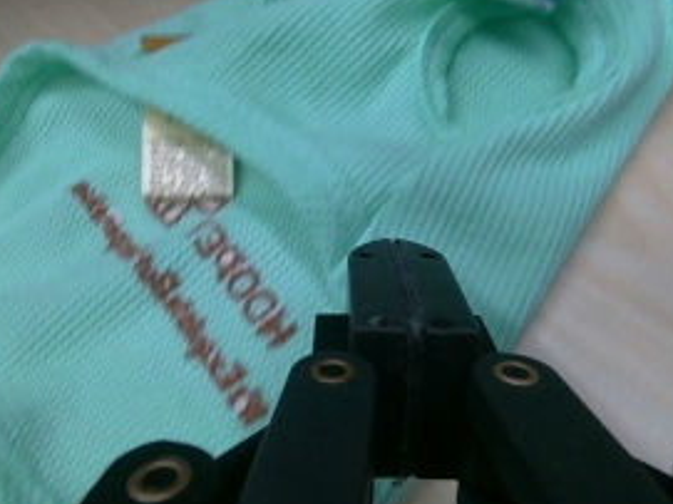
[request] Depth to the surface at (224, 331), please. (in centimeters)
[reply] Approx. 12.1cm
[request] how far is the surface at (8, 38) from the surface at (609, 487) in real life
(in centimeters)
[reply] Approx. 25.2cm
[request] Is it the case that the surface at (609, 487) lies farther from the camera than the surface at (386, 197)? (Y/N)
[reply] N
